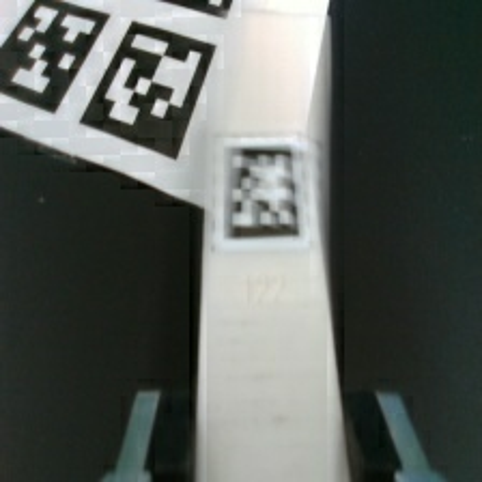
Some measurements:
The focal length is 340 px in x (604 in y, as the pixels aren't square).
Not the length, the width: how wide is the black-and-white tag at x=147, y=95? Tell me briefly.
Maybe 4.6 cm.

